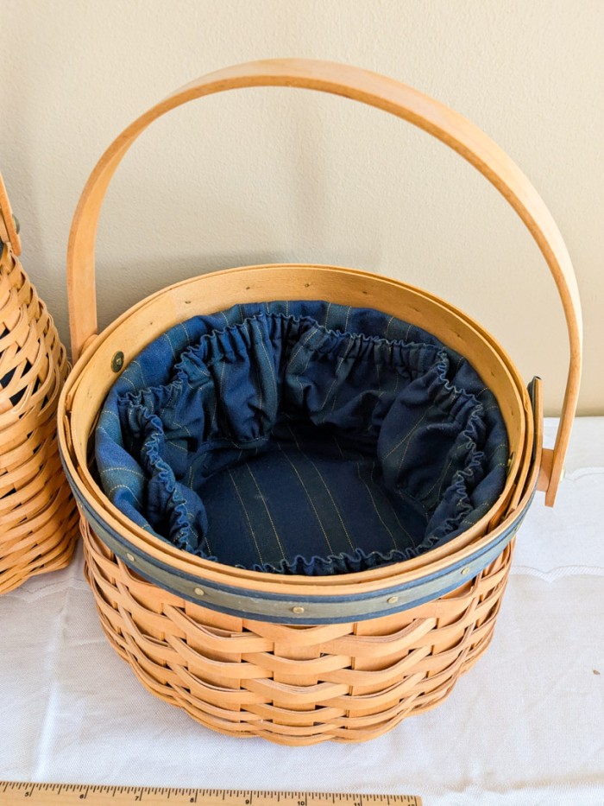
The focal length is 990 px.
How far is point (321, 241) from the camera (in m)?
0.584
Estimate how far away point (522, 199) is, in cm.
40.5
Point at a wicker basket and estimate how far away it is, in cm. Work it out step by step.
Position in the image: (308, 620)
Endpoints: (282, 739), (339, 66)
Apparent size = √((339 - 282)² + (739 - 66)²) = 675 px
Real size ≈ 29.4 cm
Distance from the camera = focal length · real size / apparent size = 990 · 29.4 / 675 = 43.1 cm
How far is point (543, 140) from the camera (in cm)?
53.5
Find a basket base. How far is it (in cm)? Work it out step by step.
Position in the image: (295, 658)
Endpoints: (112, 644), (471, 665)
Apparent size = √((471 - 112)² + (665 - 644)²) = 360 px
Real size ≈ 15.8 cm
Distance from the camera = focal length · real size / apparent size = 990 · 15.8 / 360 = 43.5 cm
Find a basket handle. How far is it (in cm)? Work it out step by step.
Position in the image: (381, 100)
Endpoints: (112, 145), (564, 245)
Apparent size = √((564 - 112)² + (245 - 145)²) = 463 px
Real size ≈ 19.0 cm
Distance from the camera = focal length · real size / apparent size = 990 · 19.0 / 463 = 40.6 cm
